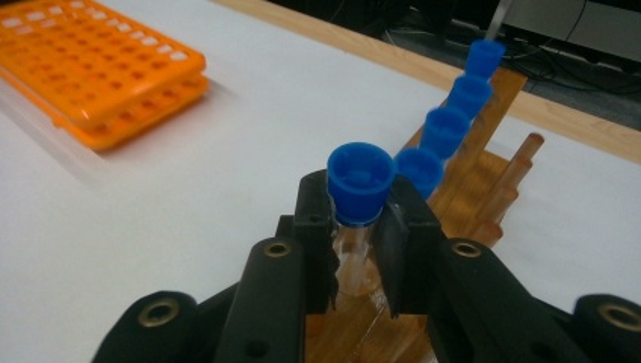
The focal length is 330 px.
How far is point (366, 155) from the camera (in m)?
0.086
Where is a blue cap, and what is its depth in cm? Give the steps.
Position in the image: (362, 170)
Edge pixels: (361, 142), (361, 224)
Apparent size = 224 - 142 = 82 px
Actual size ≈ 2.2 cm
Distance from the camera = focal length × actual size / apparent size = 330 × 2.2 / 82 = 8.9 cm
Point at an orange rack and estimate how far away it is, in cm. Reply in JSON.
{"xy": [109, 76], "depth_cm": 27.5}
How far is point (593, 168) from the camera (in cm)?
29.0
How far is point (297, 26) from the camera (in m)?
0.505
